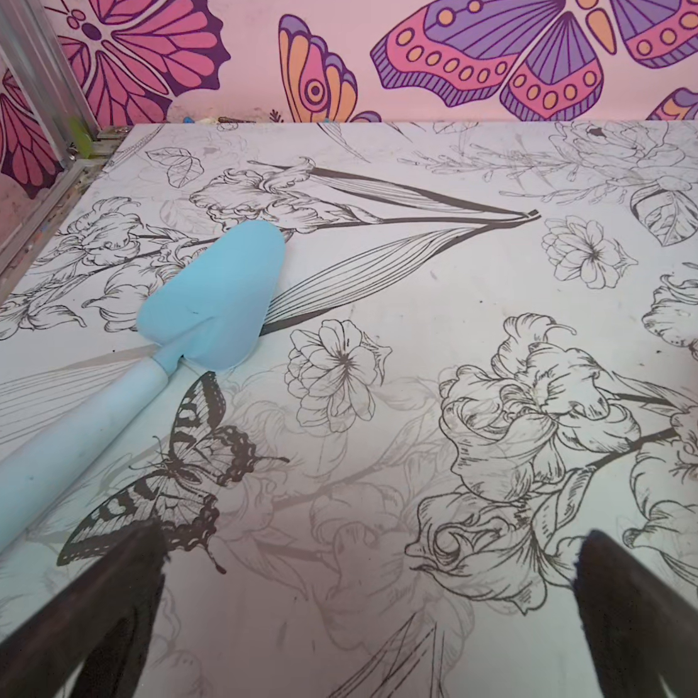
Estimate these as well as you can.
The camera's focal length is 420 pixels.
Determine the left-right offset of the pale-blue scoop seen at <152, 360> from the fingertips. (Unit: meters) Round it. left: 0.11
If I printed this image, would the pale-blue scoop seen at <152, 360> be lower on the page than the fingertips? no
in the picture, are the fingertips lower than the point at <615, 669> no
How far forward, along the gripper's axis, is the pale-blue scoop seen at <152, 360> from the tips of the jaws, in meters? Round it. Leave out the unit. 0.11
